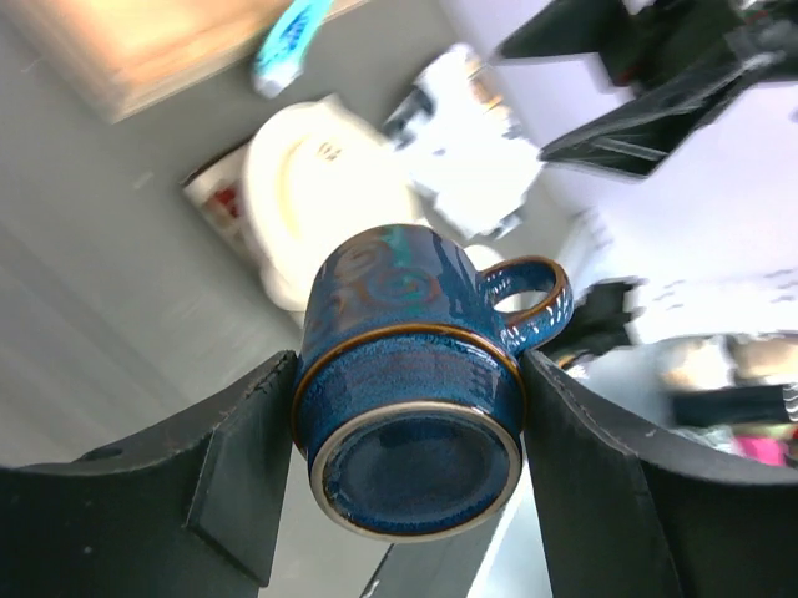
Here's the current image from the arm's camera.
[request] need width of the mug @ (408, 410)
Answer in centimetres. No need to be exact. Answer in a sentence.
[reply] Edge to edge, the mug @ (408, 410) spans 6 cm.
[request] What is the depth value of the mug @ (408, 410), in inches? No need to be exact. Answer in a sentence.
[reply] The camera sees the mug @ (408, 410) at a depth of 4 in.
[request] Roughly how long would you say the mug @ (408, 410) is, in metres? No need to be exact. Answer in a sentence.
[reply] The longest measurement of the mug @ (408, 410) is around 0.09 m.
